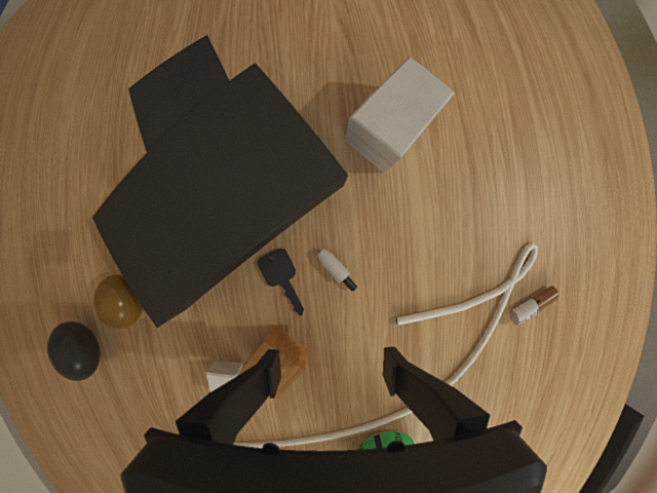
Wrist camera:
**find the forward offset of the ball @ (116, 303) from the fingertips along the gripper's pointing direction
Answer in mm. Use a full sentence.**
The ball @ (116, 303) lies ahead of the gripper tips, along the gripper axis, by 18 millimetres.

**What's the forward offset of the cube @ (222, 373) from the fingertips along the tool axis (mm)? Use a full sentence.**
Moving straight along its axis, the tool tip reaches the level of the cube @ (222, 373) after 38 millimetres.

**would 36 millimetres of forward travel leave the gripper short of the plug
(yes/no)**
yes

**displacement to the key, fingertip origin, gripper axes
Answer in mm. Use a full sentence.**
To bring the fingertips to the key, the gripper must move 35 millimetres left, 40 millimetres up and 53 millimetres forward.

